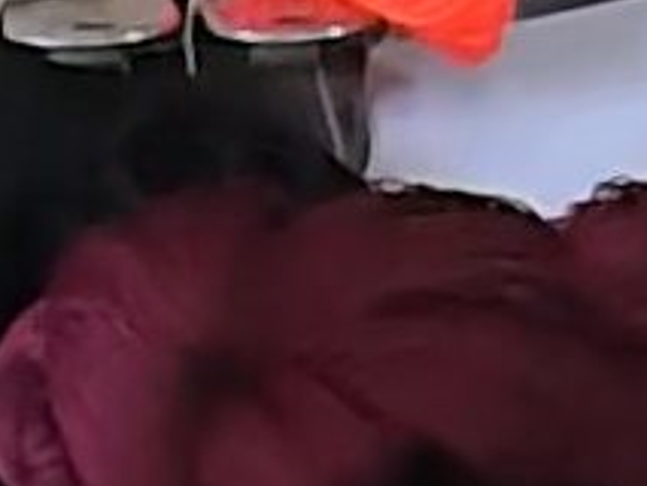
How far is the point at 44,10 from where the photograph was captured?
1.984 ft

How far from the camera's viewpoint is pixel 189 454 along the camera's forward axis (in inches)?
19.02

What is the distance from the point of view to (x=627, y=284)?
21.90 inches

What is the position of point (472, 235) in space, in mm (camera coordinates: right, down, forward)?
(43, -2, 532)

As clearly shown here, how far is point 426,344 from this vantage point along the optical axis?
509 mm

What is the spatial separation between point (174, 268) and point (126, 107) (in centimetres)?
9.1

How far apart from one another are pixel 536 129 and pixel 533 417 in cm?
12.8

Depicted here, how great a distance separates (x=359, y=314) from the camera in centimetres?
50.2

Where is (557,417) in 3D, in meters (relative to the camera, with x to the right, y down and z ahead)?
(0.066, 0.049, 0.521)

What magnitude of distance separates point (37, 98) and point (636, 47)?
0.213 meters

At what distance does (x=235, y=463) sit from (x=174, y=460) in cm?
1.8

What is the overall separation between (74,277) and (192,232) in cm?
3.4

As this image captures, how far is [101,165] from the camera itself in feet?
1.787

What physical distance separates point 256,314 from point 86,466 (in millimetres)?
60

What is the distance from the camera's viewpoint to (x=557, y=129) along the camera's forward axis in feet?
2.015

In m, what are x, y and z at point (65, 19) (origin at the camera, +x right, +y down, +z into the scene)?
(-0.085, -0.074, 0.611)

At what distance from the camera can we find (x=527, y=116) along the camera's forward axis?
62.0cm

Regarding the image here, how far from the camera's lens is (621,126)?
2.031 ft
